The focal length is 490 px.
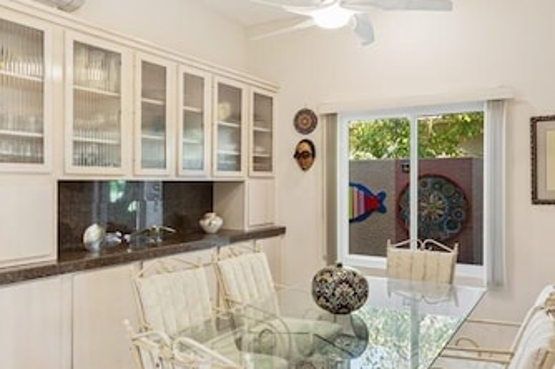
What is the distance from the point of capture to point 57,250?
9.75 ft

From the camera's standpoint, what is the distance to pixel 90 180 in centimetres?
325

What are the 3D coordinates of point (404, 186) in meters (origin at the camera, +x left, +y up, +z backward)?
(-1.10, -0.02, -4.24)

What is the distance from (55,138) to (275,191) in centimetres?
237

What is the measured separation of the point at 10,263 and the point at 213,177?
71.8 inches

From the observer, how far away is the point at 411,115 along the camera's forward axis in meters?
4.18

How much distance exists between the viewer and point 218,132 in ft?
13.7

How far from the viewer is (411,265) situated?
3.52m

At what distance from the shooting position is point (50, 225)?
9.15ft

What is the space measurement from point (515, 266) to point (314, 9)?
2.51 meters

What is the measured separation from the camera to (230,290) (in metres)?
2.88

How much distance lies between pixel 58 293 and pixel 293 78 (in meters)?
2.93

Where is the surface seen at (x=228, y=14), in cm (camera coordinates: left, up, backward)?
(48, 165, -470)

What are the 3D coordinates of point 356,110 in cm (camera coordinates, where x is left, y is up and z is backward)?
(-70, 66, -432)

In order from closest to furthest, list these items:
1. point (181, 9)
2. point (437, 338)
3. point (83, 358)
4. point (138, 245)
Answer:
point (437, 338), point (83, 358), point (138, 245), point (181, 9)

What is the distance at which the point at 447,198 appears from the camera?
13.2 ft

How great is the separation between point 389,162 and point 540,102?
126 centimetres

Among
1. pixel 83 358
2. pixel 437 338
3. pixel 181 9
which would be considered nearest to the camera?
pixel 437 338

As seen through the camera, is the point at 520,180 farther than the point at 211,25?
No

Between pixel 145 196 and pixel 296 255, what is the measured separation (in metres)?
1.55

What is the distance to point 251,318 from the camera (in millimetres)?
2563

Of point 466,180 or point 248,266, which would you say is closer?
point 248,266
